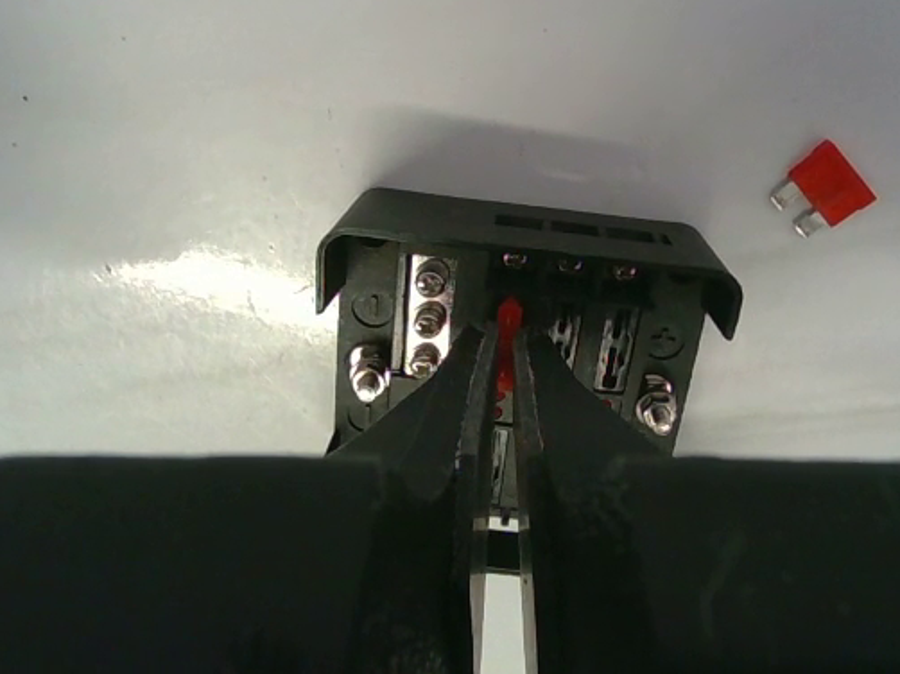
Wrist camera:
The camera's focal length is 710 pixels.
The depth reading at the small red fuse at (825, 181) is 0.168 meters.
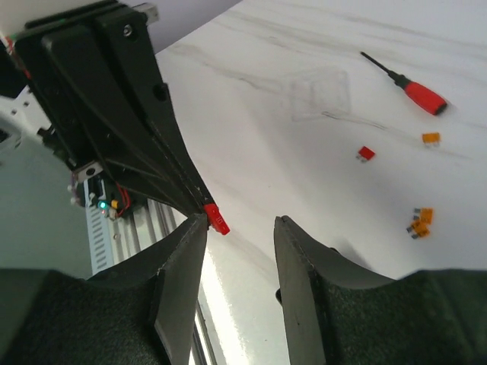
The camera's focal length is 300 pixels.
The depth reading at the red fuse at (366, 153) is 0.396 meters.
